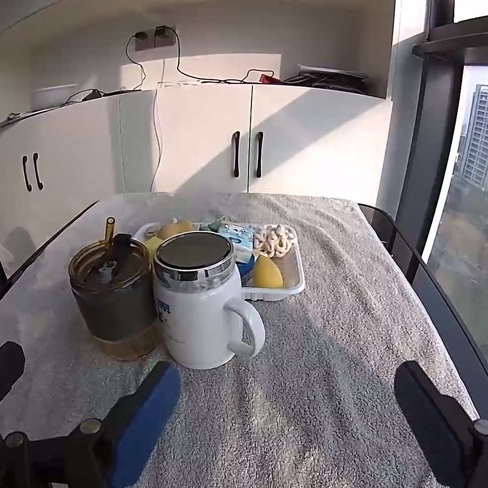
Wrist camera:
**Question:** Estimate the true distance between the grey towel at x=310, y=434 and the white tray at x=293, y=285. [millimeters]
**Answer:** 203mm.

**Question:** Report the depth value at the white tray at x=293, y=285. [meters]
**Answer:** 0.404m.

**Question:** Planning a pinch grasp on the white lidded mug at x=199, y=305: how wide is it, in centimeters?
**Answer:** 8.4cm.

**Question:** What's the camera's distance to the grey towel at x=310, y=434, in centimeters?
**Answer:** 25.1cm.

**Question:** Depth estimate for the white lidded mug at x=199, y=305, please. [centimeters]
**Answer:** 25.8cm.

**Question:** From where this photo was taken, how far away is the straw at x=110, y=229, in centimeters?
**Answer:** 23.6cm.

